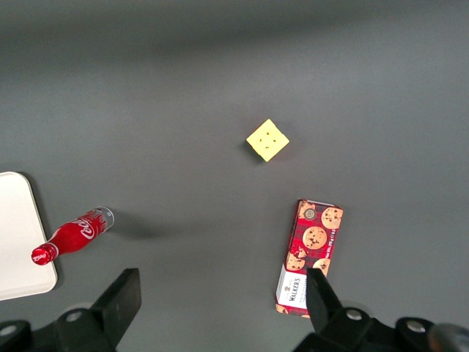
- Turn the picture upside down. Is the coke bottle near (72, 236) now to the right or left of the colour cube near (267, 140)?
- right
- If I poke the right side of the coke bottle near (72, 236), as seen in the image, does it move closer to the colour cube near (267, 140)?
- no
- With pixel rows counted downward from the top edge, which has the larger row number, the coke bottle near (72, 236) or the colour cube near (267, 140)?
- the coke bottle
- If a spotlight crossed the photo starting at the left edge, would it light the red cookie box near (309, 254) after or before lighting the centre?
- after
